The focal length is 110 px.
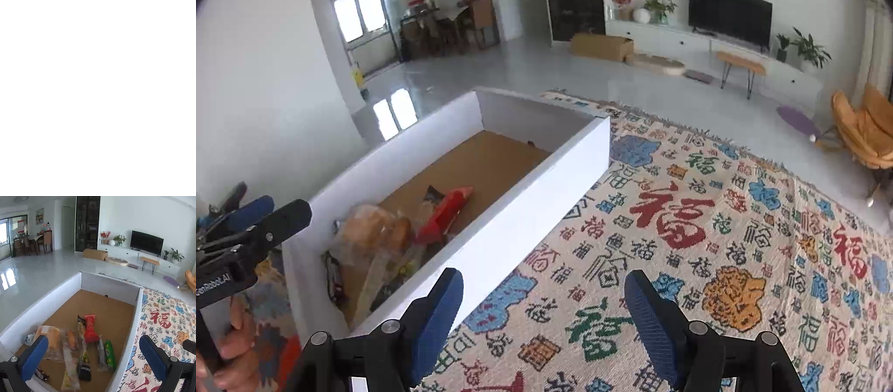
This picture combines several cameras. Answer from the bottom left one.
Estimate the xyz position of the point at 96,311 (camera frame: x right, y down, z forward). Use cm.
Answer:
(-0.6, 6.7, 41.4)

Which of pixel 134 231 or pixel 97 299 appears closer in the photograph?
pixel 97 299

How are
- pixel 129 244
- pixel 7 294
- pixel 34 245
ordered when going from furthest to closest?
1. pixel 34 245
2. pixel 129 244
3. pixel 7 294

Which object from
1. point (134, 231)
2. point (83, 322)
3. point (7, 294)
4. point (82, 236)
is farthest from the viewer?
point (82, 236)

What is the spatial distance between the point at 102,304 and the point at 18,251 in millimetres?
4660

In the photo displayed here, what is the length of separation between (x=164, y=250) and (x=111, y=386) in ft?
9.76

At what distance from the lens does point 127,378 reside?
0.21 m

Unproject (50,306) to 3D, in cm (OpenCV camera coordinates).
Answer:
(-16.9, 4.0, 35.3)

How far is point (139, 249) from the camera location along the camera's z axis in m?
2.51

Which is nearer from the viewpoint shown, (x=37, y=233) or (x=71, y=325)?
(x=71, y=325)

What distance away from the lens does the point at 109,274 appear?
2.04 metres

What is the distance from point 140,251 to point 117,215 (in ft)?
3.80

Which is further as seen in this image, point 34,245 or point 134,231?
point 34,245

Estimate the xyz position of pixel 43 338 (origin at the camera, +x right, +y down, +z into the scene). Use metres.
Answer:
(-0.052, 0.042, 0.087)

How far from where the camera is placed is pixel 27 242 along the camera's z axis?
3.09 meters

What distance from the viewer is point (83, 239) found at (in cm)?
292.6

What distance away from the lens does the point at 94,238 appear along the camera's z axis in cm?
278.3

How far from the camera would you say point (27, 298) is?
1.33 meters

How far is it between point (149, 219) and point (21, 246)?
14.717 feet

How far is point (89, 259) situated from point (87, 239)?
0.74 m

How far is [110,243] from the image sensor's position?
272.2cm

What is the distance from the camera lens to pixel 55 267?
87.81 inches

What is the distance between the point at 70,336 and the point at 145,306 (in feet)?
1.19
